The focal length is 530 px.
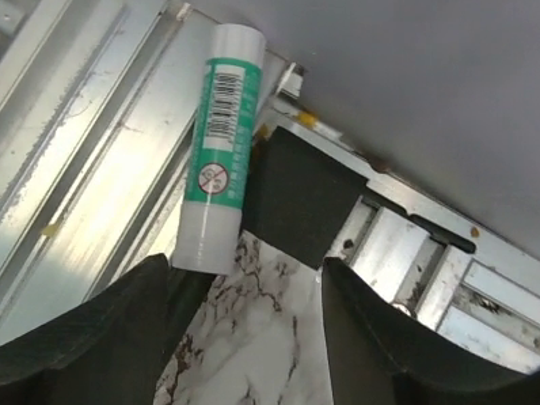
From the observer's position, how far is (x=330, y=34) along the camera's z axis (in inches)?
5.94

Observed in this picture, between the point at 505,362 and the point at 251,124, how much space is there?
0.129 m

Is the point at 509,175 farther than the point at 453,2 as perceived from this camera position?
Yes

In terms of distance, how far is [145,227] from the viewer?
18.2cm

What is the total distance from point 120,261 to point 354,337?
0.111 metres

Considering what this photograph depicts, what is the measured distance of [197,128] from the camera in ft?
0.564

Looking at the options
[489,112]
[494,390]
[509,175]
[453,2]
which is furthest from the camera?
[509,175]

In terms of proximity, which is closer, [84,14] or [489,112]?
[489,112]

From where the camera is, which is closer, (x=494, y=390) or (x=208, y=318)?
(x=494, y=390)

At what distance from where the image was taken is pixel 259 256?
18.3cm

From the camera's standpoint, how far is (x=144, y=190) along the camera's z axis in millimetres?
183

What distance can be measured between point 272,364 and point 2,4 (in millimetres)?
157

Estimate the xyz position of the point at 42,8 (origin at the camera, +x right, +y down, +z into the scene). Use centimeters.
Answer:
(-8.1, -6.9, 18.7)

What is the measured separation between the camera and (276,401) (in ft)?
0.583

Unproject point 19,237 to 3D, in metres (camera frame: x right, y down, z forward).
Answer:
(-0.085, 0.012, 0.179)

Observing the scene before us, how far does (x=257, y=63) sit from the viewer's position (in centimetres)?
17.4

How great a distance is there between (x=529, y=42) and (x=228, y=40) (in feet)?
0.308

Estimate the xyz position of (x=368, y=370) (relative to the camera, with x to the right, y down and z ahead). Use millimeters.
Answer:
(14, 25, 78)

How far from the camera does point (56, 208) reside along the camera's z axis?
18.1cm

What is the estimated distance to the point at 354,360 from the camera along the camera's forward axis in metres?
0.090

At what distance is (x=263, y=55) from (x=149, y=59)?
0.136ft

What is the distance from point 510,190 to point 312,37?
8.4 cm

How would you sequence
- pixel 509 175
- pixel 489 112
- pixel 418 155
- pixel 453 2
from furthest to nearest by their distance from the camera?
pixel 418 155, pixel 509 175, pixel 489 112, pixel 453 2
